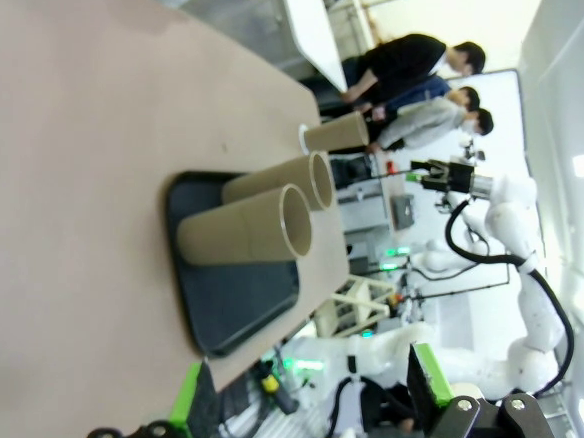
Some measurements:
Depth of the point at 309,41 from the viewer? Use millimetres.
Approximately 1191 millimetres

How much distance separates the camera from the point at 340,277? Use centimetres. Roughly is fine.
Approximately 104 centimetres

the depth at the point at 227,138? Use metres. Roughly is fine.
Approximately 0.60 metres

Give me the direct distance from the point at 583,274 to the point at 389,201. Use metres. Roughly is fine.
Approximately 2.52 metres

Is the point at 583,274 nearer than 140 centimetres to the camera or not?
No

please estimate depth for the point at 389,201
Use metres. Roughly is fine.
Approximately 2.15 metres

